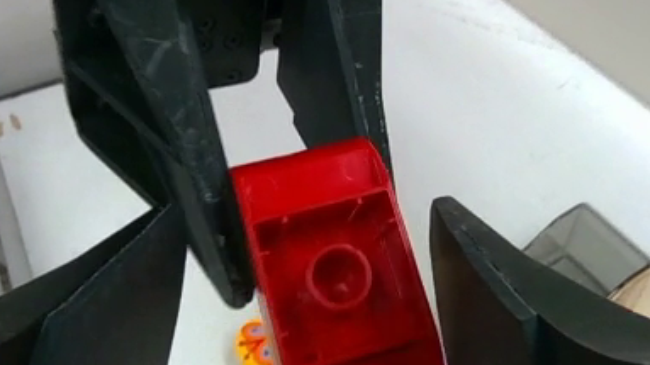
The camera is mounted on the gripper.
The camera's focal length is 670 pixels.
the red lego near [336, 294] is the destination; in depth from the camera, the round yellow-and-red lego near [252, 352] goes closer
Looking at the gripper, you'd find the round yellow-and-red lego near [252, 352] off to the left in this shot.
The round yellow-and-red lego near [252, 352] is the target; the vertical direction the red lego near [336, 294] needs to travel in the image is down.
